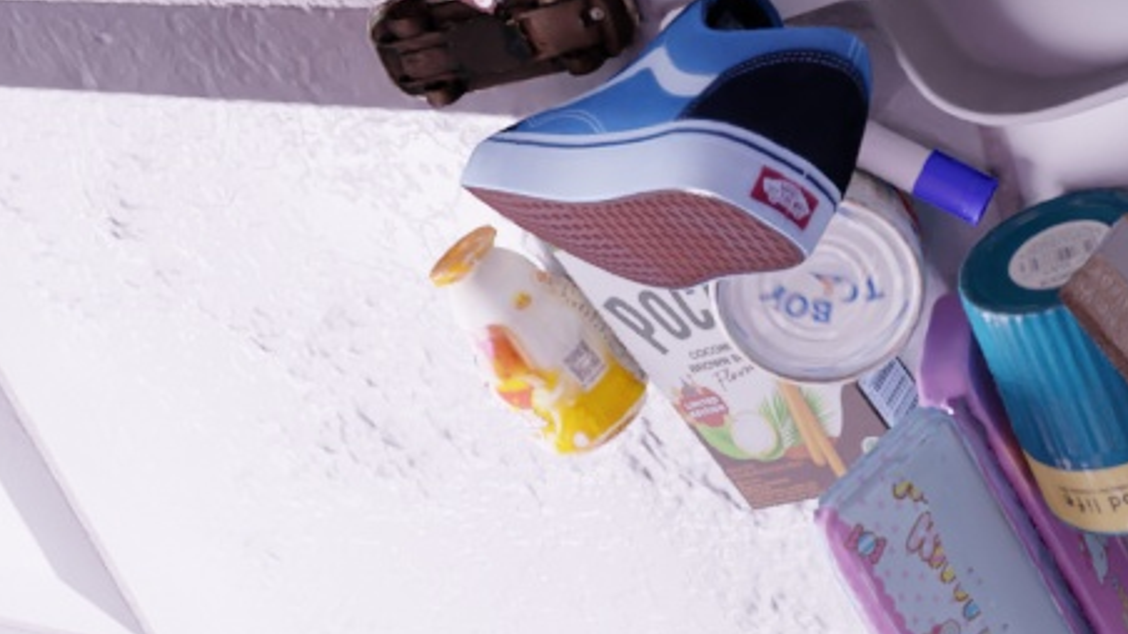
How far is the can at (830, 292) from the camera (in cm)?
90.3
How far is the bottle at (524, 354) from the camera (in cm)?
102.1
